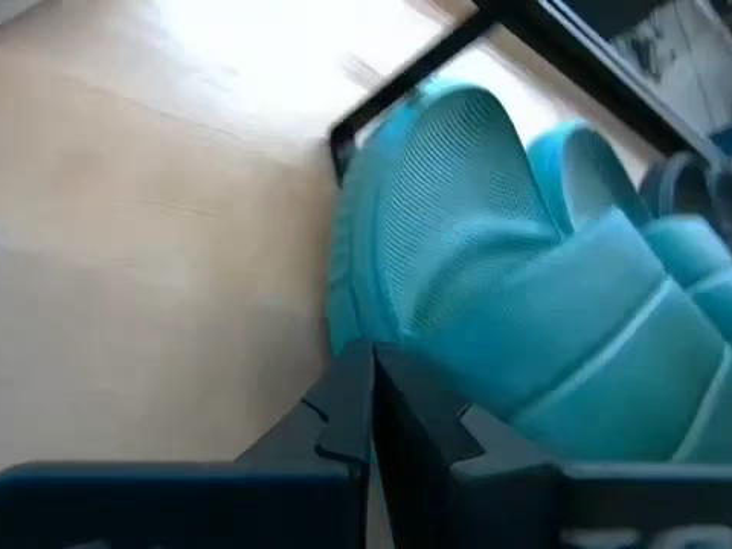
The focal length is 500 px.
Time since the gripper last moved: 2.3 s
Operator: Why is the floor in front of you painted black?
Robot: The floor isn't black; it is a light, wood-like tan.
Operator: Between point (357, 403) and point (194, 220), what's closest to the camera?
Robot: point (357, 403)
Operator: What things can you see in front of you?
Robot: I can see teal slides, some dark footwear, a black metal frame, a light wood-look floor and my dark gripper.
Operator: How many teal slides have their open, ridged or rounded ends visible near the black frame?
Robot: Two teal slides have those ends visible.
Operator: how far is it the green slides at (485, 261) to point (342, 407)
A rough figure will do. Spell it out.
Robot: eight centimetres
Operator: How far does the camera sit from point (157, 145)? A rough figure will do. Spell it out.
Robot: twelve centimetres
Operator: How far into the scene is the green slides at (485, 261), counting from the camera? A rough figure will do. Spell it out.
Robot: fourteen centimetres
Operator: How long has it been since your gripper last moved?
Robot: 2.3 s
